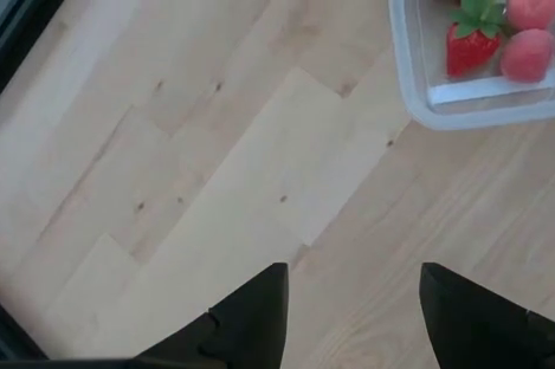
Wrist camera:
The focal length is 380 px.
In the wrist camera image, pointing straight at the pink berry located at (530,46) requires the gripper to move up.
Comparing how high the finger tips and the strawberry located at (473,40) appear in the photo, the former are lower.
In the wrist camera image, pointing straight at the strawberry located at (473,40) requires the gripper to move up.
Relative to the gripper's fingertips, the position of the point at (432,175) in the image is higher.
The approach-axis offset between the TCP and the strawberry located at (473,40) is 0.16 meters.
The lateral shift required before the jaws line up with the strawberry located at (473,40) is 0.08 meters to the right.
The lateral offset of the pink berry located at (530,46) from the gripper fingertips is 0.11 meters to the right.
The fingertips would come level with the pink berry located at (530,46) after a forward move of 0.15 meters.
